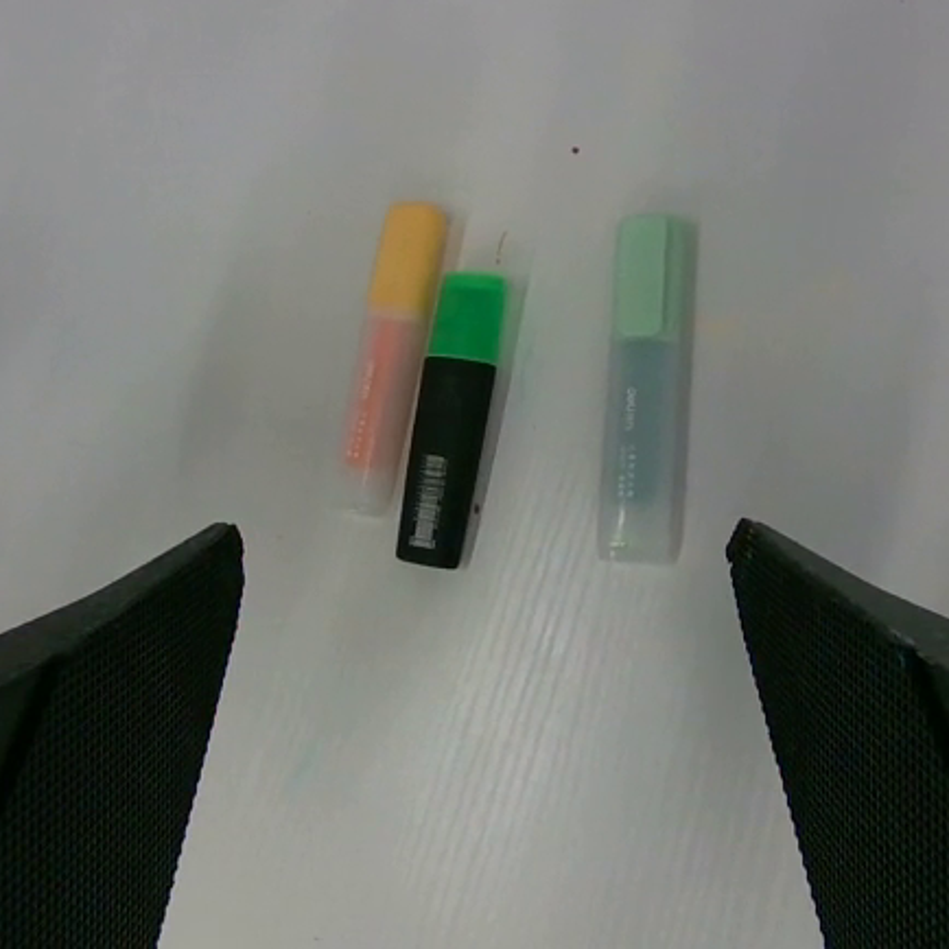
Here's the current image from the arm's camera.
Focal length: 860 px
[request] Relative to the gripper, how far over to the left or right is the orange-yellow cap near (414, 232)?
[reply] left 2.6 cm
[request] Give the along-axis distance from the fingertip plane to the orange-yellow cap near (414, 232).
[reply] 17.8 cm
